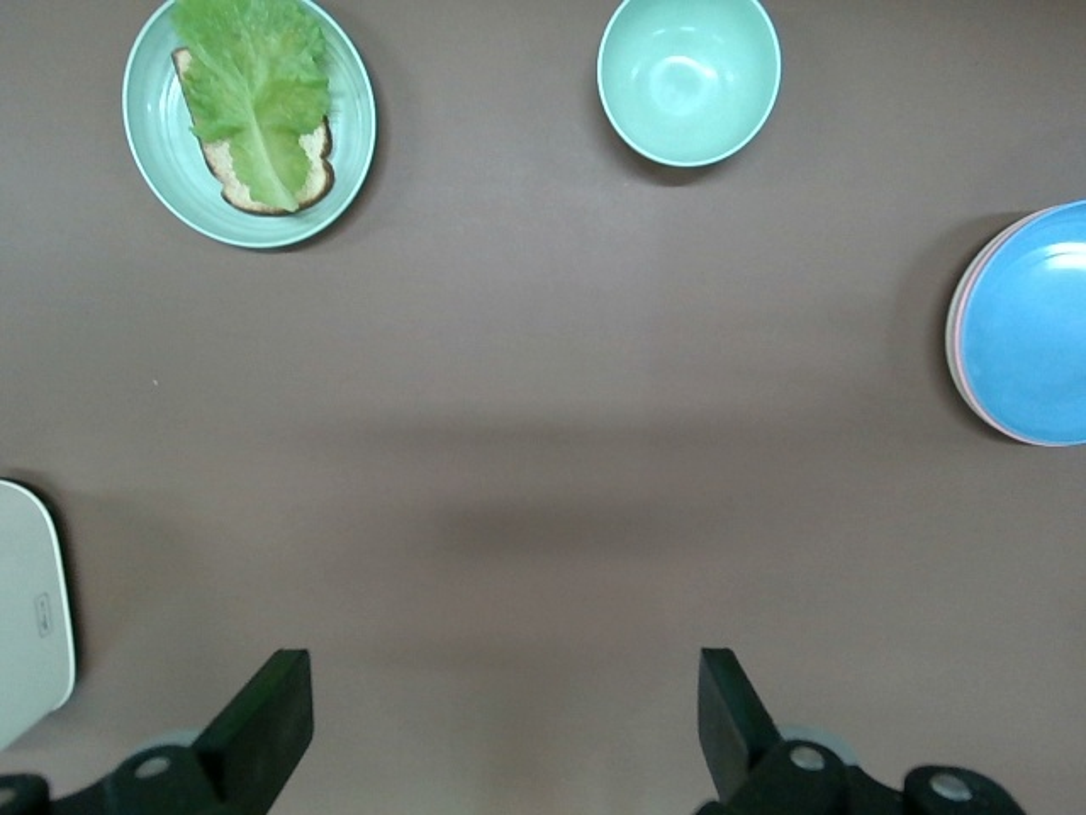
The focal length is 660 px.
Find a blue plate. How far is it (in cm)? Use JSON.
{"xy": [1015, 340], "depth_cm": 55.7}
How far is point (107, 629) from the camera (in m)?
0.621
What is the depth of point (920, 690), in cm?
62.5
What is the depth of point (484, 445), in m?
0.585
